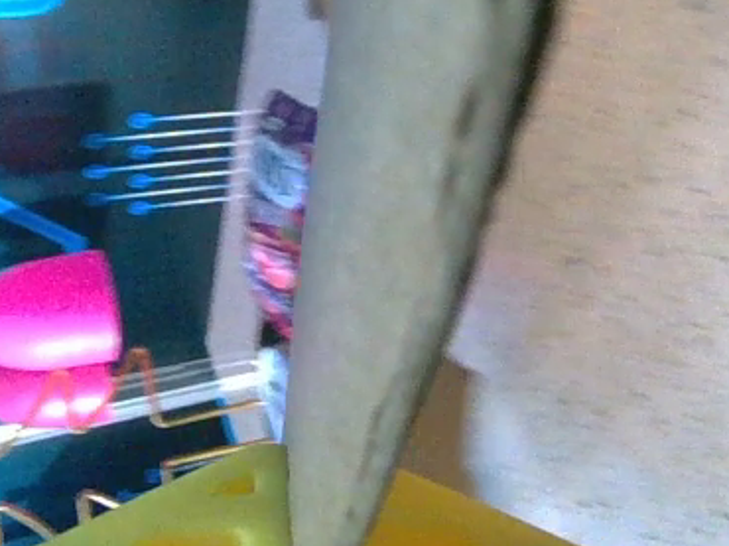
Query: Could you figure out which of the surface at x=272, y=464 and the surface at x=643, y=79 is farther away? Use a full sentence.
Result: Between the surface at x=272, y=464 and the surface at x=643, y=79, the more distant from the lens is the surface at x=643, y=79.
Query: Estimate how far from the lens the surface at x=170, y=52 is. Measure in centimeters. A rough figure will do. Use a full sentence.
Result: From where the picture was taken, the surface at x=170, y=52 is about 58cm away.
Query: Which one is deeper in the image, the surface at x=601, y=517 or the surface at x=249, y=71? Use a full sentence.
Result: Between the surface at x=601, y=517 and the surface at x=249, y=71, the one that lies farther from the camera is the surface at x=249, y=71.
Query: Between the surface at x=643, y=79 and the surface at x=249, y=71, what's the distance in centimeters? A rough figure will do. Use a full sentence.
Result: From the surface at x=643, y=79 to the surface at x=249, y=71 it is 42cm.
Query: Please report the distance between the lens and the surface at x=182, y=91. Measure in centimeters. A rough figure will do. Tell me briefly.
Result: The surface at x=182, y=91 lies at roughly 62cm from the camera.
Query: How much distance separates the camera from the surface at x=24, y=255 in centimeters? A rough figure will do. Use a full sentence.
Result: The range from the camera to the surface at x=24, y=255 is 70cm.
